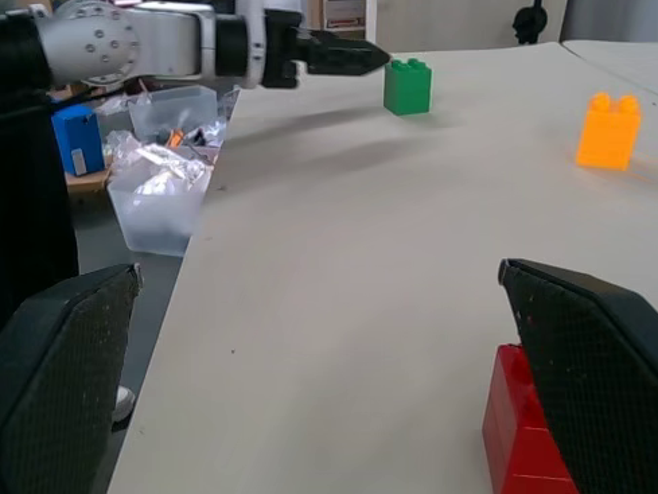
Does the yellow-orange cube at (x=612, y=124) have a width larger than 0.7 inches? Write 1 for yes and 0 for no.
1
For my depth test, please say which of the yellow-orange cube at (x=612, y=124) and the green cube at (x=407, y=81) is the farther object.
green cube
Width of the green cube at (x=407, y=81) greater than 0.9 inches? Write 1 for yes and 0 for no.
1
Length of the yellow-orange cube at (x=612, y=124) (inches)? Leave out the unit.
1.8
